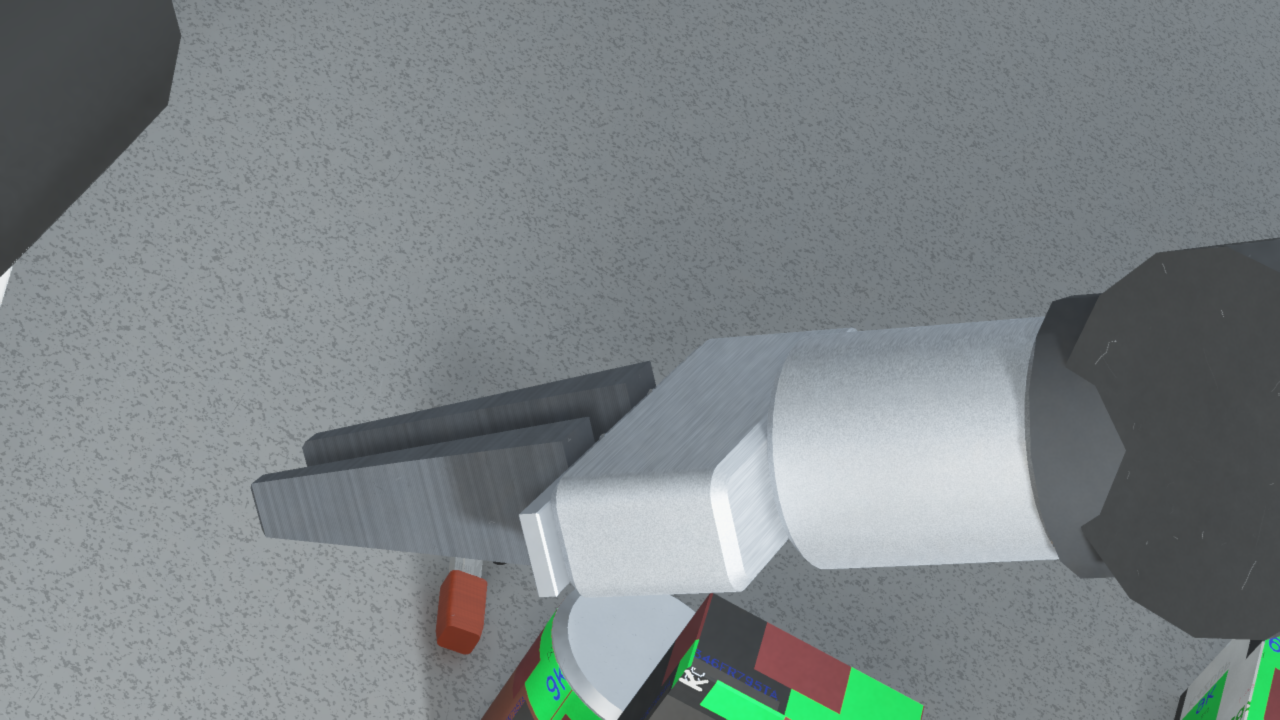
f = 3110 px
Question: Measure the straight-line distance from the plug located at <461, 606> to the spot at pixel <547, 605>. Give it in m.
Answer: 0.05 m

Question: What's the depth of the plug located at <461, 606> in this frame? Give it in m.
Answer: 1.23 m

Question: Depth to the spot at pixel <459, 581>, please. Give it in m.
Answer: 1.24 m

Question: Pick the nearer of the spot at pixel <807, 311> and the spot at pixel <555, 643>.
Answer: The spot at pixel <555, 643>

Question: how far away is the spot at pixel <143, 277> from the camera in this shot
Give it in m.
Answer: 1.29 m

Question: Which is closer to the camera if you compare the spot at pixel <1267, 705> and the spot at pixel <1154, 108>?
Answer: The spot at pixel <1267, 705>

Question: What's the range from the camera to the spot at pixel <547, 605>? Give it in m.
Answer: 1.27 m

